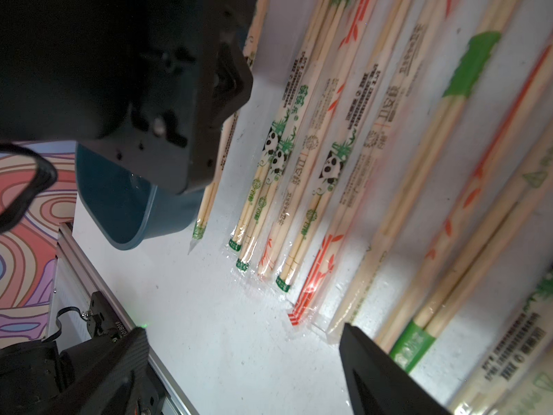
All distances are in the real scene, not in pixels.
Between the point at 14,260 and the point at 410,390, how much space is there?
62.2 centimetres

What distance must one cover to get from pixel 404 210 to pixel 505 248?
43 millimetres

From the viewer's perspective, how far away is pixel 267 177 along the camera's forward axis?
186 millimetres

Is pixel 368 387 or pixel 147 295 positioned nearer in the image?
pixel 368 387

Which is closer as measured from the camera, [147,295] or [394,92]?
[394,92]

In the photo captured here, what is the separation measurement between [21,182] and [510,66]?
606 millimetres

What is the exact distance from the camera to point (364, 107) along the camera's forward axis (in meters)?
0.153

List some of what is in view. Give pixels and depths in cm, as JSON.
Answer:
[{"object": "bench", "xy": [214, 305], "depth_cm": 21.7}]

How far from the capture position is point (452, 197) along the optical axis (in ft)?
0.434

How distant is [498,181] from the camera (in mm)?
125

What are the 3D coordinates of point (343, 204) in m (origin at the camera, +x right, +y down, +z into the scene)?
(0.042, -0.002, 0.157)

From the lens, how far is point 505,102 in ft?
0.407

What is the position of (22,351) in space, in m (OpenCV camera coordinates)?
(-0.274, 0.145, 0.217)

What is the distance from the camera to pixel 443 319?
0.434 ft

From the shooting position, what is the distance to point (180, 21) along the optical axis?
2.36 inches

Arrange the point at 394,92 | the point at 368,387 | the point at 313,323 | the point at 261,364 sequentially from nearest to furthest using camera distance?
the point at 368,387, the point at 394,92, the point at 313,323, the point at 261,364

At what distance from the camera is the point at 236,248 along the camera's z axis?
20.0 centimetres

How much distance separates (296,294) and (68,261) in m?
0.472
